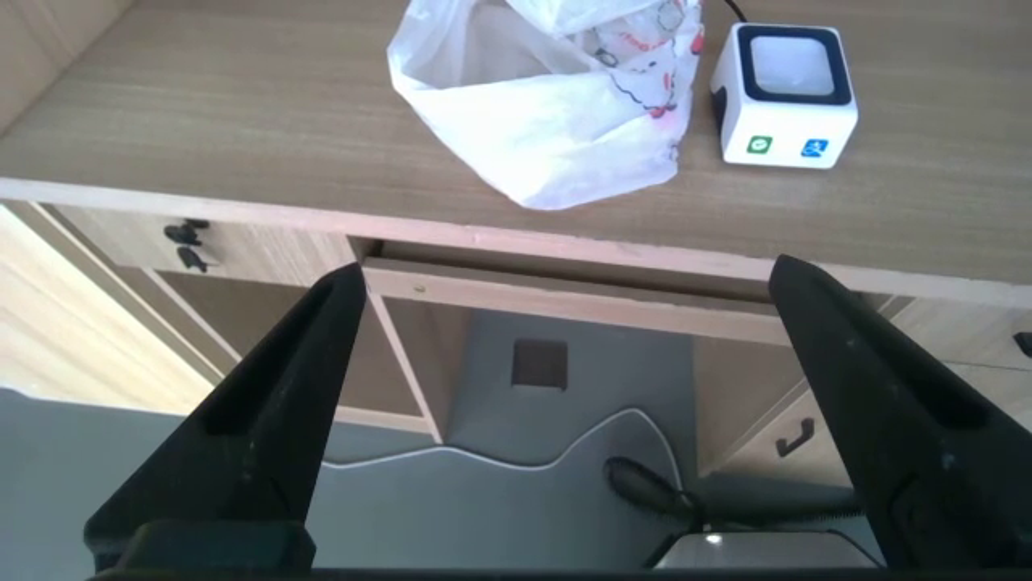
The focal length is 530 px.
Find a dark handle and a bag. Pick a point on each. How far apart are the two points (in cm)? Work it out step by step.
Dark handle: at (786, 449), depth ≈ 77.6 cm
Bag: at (542, 83), depth ≈ 37.0 cm
Offset in the image plane ≈ 51.7 cm
Depth offset = 77.6 - 37.0 = 40.6 cm
Distance = √(offset in the image plane² + depth offset²) = √(51.7² + 40.6²) = 65.7 cm
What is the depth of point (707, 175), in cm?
45.9
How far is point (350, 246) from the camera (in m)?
0.49
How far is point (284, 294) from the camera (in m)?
0.90
